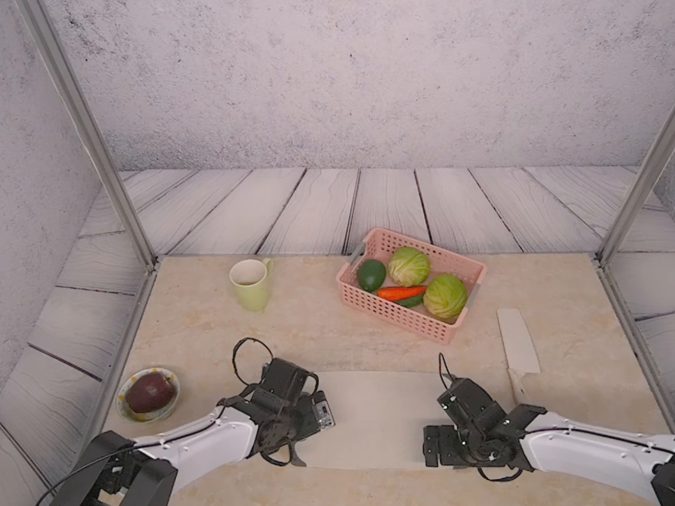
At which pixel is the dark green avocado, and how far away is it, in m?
(370, 276), 1.149 m
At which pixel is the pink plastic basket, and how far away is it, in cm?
(377, 244), 121.6 cm
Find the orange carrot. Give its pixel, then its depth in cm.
(390, 294), 111.6 cm
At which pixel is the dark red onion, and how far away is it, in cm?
(135, 393), 91.8 cm
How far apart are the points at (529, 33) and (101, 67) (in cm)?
79.3
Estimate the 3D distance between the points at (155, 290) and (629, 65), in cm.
112.4
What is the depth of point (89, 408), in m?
1.014
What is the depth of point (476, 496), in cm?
85.2
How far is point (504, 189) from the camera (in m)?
1.118
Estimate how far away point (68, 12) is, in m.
0.838
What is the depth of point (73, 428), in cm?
94.8
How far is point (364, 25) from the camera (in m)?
0.860
